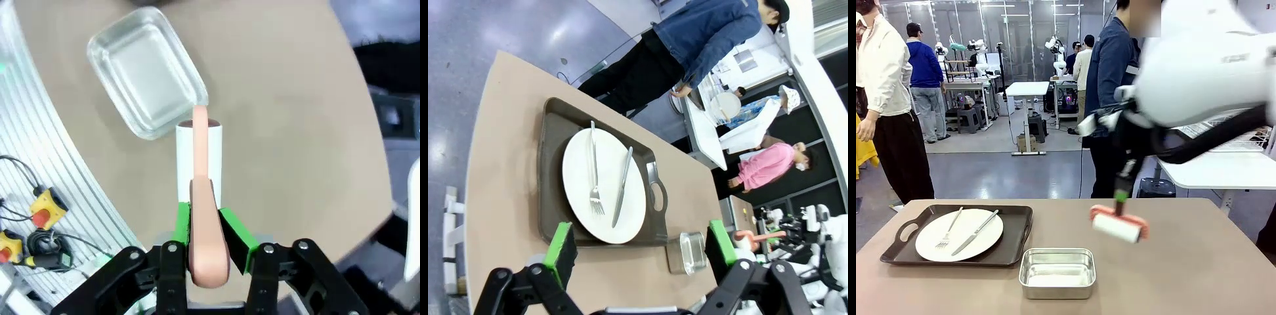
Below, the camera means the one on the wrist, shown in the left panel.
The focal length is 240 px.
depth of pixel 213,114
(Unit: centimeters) 40.5 centimeters
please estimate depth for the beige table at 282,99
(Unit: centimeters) 41.9 centimeters
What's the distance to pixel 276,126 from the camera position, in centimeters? 42.7 centimeters
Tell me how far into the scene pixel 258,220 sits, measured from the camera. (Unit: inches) 18.1 inches
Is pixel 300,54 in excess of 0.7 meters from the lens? nope
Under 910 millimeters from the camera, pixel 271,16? yep
